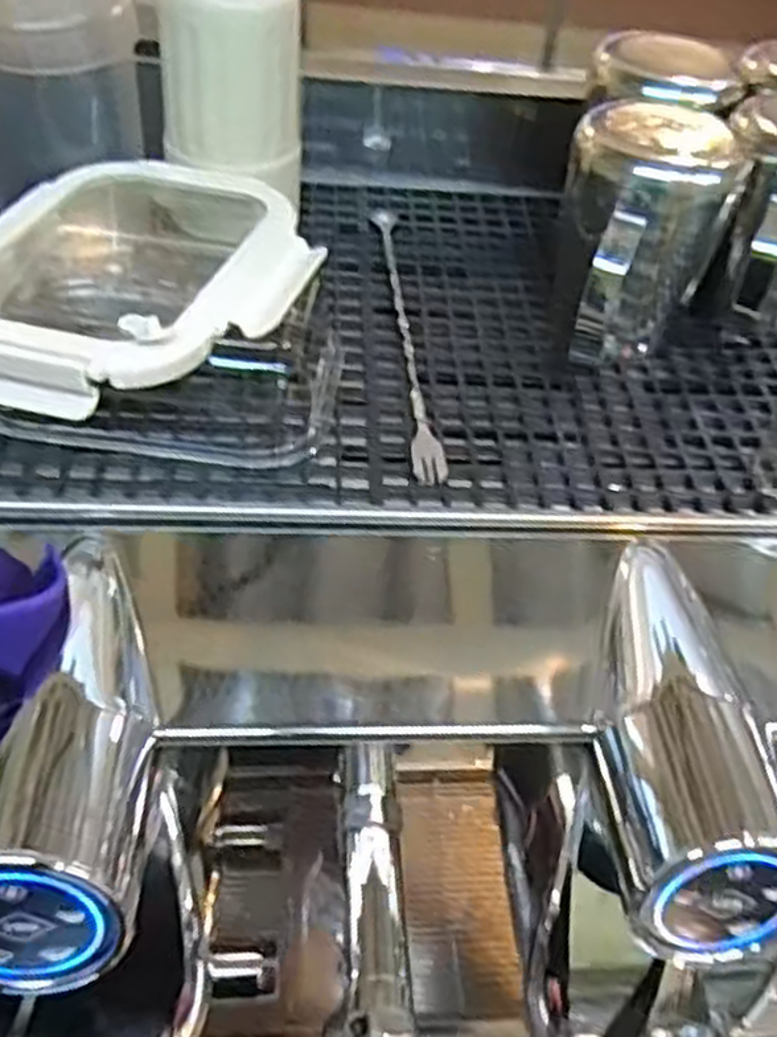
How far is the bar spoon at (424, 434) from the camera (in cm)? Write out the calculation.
Edge pixels: (379, 209), (434, 485)
True span across the line of sight ≈ 15.7 cm
Span in the image = √((434 - 379)² + (485 - 209)²) = 281 px
Focal length ≈ 940 px
Depth = focal length · true span / span in the image = 940 · 15.7 / 281 = 52.5 cm
